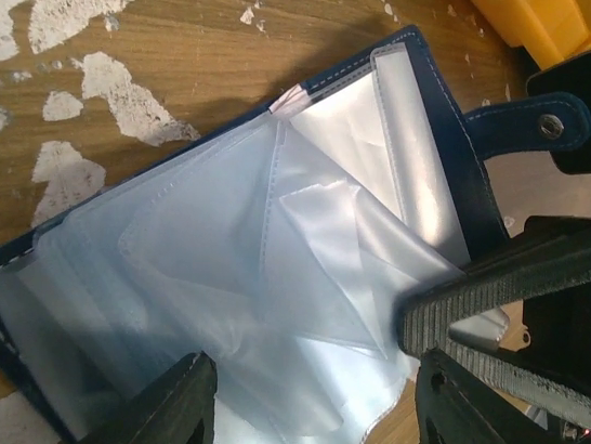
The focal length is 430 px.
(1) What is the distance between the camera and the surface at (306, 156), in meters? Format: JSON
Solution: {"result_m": 0.124}
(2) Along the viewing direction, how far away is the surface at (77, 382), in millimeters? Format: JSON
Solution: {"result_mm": 89}
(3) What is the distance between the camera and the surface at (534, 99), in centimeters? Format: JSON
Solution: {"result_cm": 13.2}
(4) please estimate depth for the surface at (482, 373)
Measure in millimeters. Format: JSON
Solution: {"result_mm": 126}
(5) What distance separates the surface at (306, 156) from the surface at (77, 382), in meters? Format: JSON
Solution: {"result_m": 0.080}
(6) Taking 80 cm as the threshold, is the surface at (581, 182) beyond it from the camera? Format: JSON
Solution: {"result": false}
